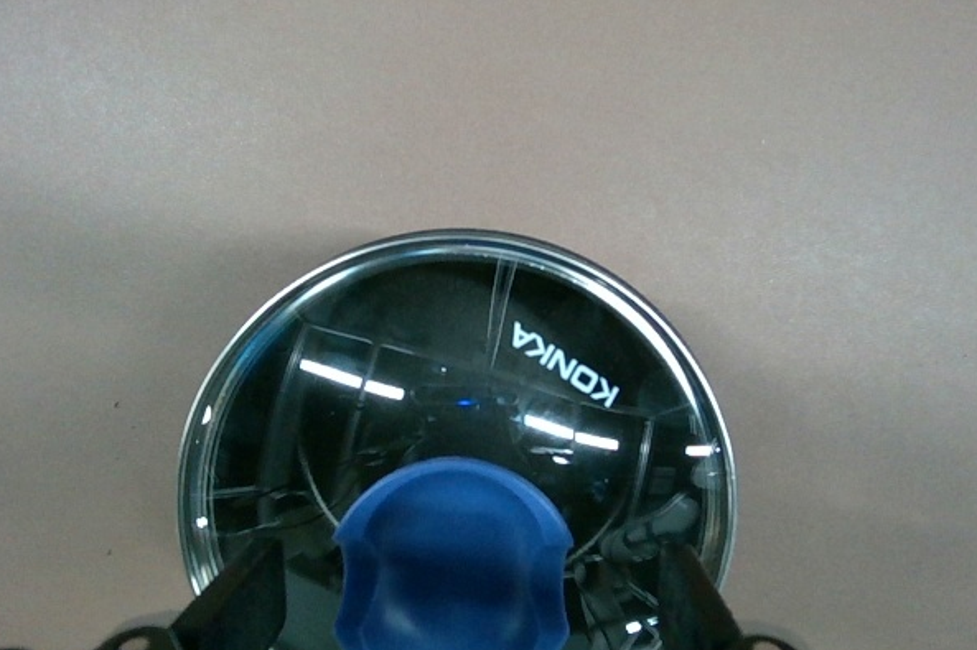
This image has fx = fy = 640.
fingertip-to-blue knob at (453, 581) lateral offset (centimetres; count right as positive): -0.3
